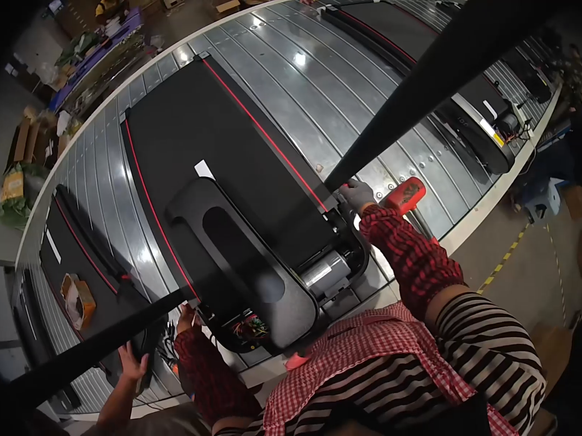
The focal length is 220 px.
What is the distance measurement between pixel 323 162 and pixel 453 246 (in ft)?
1.68

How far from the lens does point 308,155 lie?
66.7cm

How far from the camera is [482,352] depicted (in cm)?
11.8

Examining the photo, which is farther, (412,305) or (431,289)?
(412,305)

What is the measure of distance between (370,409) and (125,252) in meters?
0.88

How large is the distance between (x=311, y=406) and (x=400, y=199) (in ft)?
1.73

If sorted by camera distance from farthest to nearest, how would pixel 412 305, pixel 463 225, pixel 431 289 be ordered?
1. pixel 463 225
2. pixel 412 305
3. pixel 431 289

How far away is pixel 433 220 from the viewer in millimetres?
598

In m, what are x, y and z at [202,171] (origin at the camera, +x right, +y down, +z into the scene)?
(-0.254, -0.131, 0.595)

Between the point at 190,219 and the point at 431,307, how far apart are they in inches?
21.71

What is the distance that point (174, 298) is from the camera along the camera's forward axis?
52.9cm

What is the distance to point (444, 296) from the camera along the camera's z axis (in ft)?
0.80

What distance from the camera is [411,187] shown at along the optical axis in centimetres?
55.3

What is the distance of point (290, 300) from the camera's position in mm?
477

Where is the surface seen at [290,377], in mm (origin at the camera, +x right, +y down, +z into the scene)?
(-5, 232, 265)

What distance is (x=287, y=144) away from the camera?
60.7 centimetres

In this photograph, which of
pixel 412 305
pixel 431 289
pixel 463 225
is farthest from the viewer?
pixel 463 225

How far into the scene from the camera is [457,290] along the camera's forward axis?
0.24 meters

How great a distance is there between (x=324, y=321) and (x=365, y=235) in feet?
0.96

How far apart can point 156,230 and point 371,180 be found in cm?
66.4

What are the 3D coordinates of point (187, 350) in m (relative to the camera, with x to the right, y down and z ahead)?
(-0.240, 0.295, 0.402)

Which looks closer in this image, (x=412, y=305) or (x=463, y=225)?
(x=412, y=305)
